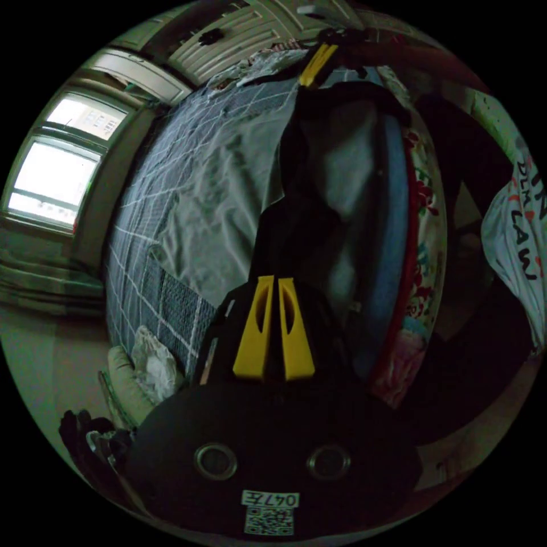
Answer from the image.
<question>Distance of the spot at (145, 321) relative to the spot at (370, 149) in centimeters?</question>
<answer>roughly 75.3 centimetres</answer>
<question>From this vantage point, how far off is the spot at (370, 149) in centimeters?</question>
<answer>roughly 18.4 centimetres</answer>
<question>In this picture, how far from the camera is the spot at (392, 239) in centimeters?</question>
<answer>roughly 17.1 centimetres</answer>
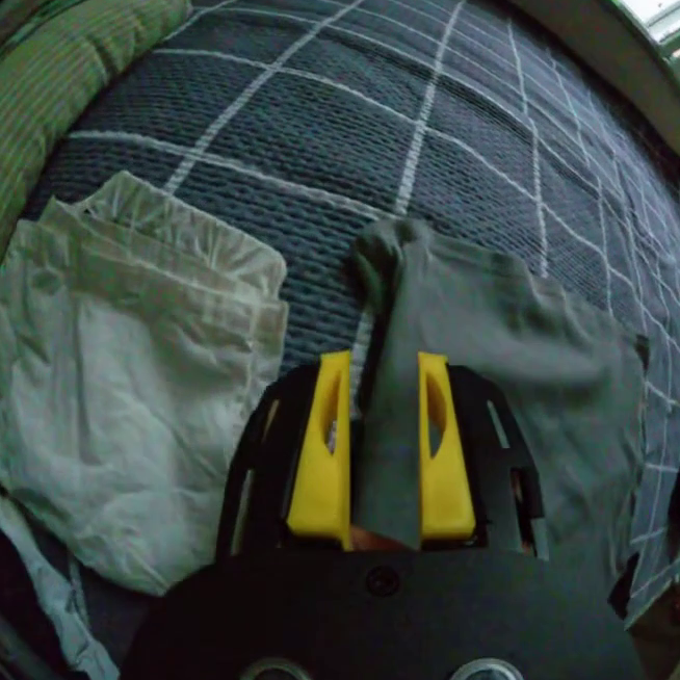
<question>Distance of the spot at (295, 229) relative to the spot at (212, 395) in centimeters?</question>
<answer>roughly 14.7 centimetres</answer>
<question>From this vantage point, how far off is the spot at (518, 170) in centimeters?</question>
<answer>roughly 34.1 centimetres</answer>
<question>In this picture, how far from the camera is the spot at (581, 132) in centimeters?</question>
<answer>roughly 48.2 centimetres</answer>
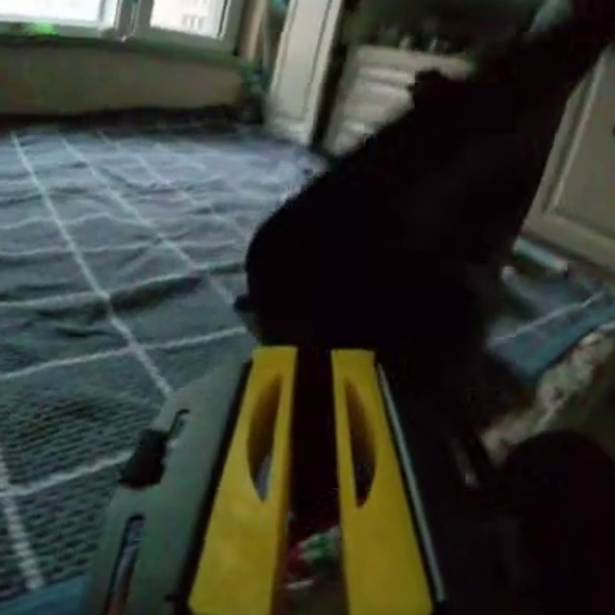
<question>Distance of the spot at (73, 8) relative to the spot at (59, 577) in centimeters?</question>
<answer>roughly 283.9 centimetres</answer>
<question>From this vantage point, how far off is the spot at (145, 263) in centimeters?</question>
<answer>roughly 77.7 centimetres</answer>
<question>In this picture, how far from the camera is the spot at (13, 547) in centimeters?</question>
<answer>roughly 26.9 centimetres</answer>
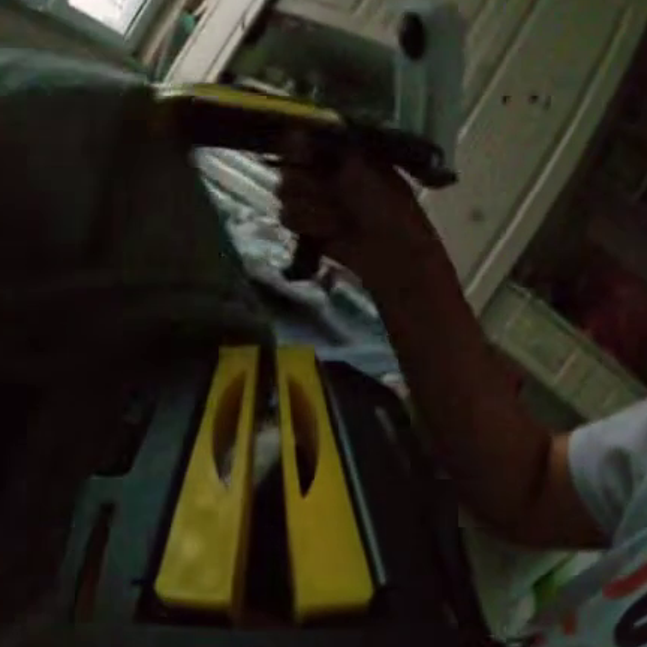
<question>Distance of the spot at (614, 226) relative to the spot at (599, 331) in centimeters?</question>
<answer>roughly 70.6 centimetres</answer>
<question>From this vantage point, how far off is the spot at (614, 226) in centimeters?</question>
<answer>roughly 183.2 centimetres</answer>
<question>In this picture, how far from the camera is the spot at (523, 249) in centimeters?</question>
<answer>roughly 148.2 centimetres</answer>
